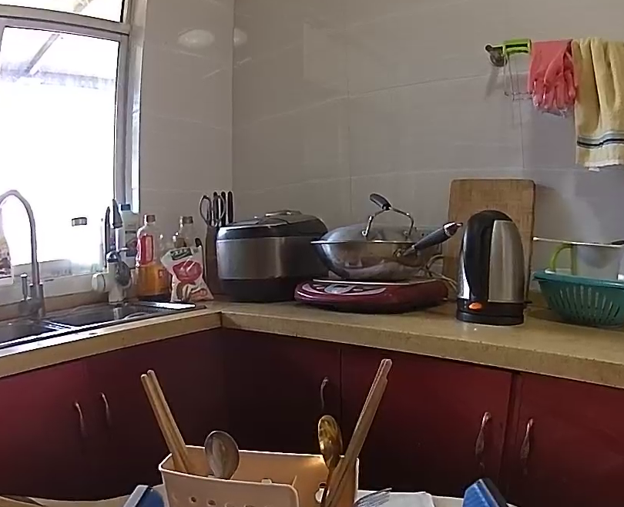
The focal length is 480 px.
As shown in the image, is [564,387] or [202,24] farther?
[202,24]

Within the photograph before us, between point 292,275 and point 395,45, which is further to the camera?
point 395,45

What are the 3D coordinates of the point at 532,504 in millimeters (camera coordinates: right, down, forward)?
(398, 420, 679)

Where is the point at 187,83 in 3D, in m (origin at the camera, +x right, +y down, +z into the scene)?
(-0.492, -0.715, 1.804)

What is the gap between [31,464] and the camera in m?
0.734

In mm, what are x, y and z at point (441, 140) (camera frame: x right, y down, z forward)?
(391, -364, 1406)

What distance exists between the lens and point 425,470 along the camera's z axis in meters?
0.809

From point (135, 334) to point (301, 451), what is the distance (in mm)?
460

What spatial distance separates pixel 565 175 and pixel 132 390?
1.225m

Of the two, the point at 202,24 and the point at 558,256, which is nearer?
the point at 558,256

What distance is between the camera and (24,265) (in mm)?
1330

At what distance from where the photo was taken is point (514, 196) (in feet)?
4.041

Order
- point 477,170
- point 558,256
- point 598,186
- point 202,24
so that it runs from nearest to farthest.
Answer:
point 558,256, point 598,186, point 477,170, point 202,24

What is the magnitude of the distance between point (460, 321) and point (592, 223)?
0.537 m

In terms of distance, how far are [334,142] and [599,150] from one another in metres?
0.901

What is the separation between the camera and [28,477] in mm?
722

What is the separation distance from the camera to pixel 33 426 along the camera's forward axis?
0.750 meters

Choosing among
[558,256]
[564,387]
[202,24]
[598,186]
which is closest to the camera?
[564,387]

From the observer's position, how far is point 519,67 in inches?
47.82

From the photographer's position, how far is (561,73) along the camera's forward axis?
3.446 ft

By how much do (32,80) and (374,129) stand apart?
1217 millimetres

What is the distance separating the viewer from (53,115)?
1.485 metres

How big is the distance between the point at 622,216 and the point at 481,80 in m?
0.564
